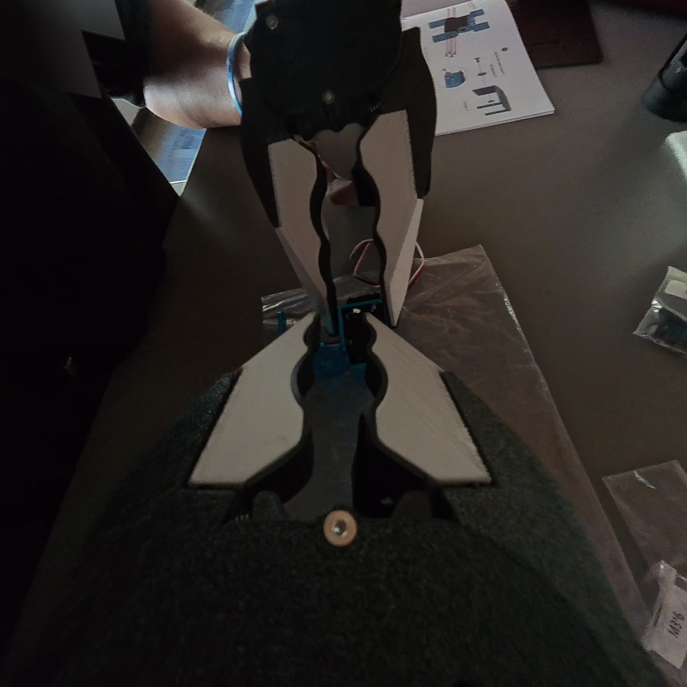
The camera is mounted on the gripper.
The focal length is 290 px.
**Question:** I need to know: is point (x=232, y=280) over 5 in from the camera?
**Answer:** Yes.

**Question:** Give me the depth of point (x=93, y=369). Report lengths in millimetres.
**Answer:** 211 mm.

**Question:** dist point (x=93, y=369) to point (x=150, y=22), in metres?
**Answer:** 0.301 m.

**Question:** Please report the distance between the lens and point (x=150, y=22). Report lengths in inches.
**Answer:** 9.9 in.

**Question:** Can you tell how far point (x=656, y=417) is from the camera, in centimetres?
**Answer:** 16.3 cm.

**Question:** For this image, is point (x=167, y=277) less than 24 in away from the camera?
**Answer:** Yes.

